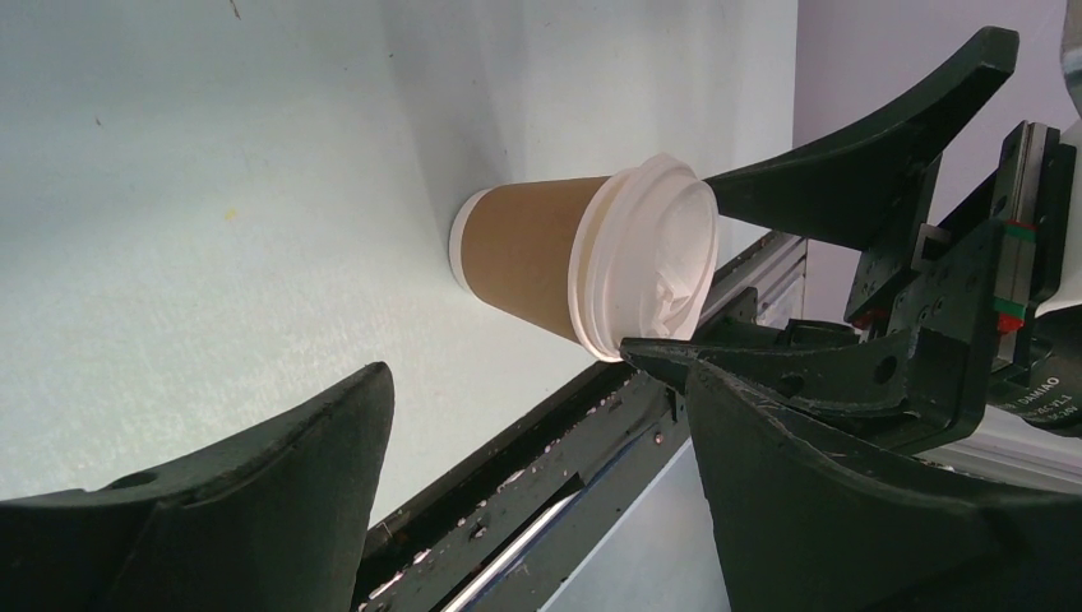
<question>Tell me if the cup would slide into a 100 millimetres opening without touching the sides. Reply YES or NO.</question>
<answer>YES</answer>
